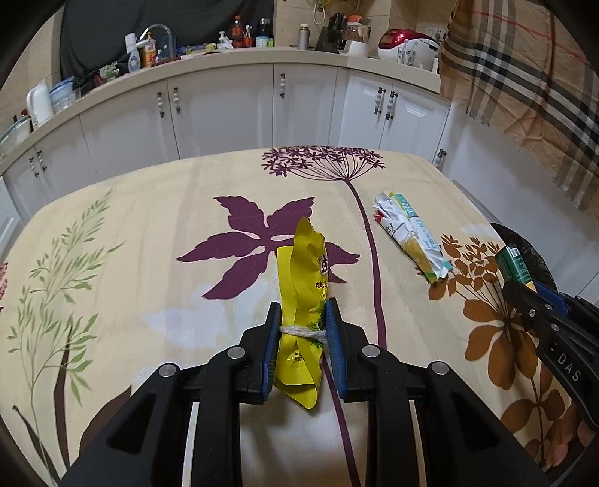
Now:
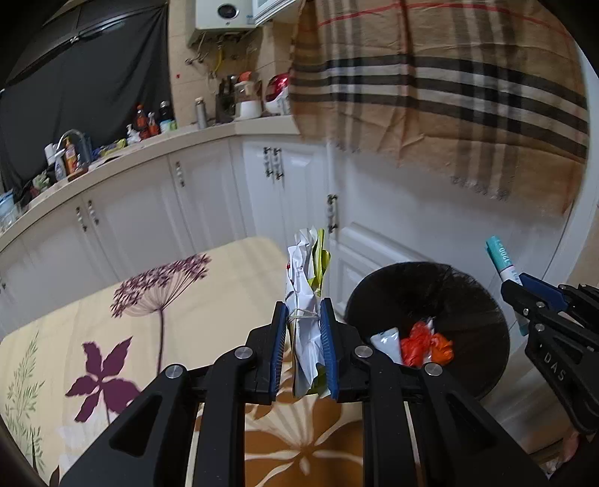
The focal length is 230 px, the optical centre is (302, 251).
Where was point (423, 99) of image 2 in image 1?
[549, 113]
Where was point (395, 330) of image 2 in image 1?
hidden
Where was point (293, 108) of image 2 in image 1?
[440, 67]
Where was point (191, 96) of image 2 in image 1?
[295, 21]
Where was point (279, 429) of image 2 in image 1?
[490, 302]
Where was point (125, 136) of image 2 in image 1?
[216, 41]
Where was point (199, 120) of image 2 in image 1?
[300, 45]
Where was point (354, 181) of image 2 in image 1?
[468, 146]
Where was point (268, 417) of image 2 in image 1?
[483, 291]
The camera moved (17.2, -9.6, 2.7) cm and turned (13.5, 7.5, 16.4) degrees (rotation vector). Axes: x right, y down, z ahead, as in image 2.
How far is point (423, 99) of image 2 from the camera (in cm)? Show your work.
In image 1: (549, 113)
Lens distortion: too large to triangulate
Depth by eye ≈ 27.1 cm
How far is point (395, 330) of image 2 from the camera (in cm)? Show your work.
In image 1: hidden, so can't triangulate
Depth by eye ≈ 32.4 cm
